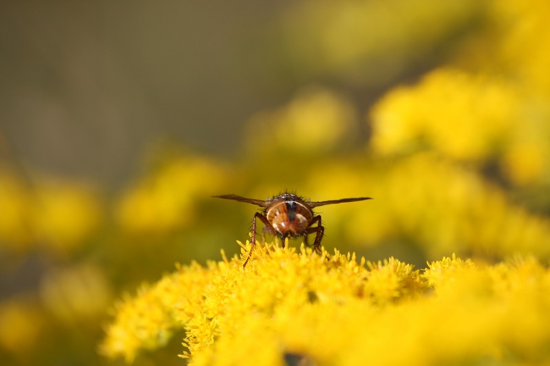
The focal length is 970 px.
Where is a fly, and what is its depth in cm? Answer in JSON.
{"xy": [288, 216], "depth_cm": 13.4}
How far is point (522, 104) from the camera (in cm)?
18.0
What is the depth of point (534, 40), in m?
0.181
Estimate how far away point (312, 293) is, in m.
0.116
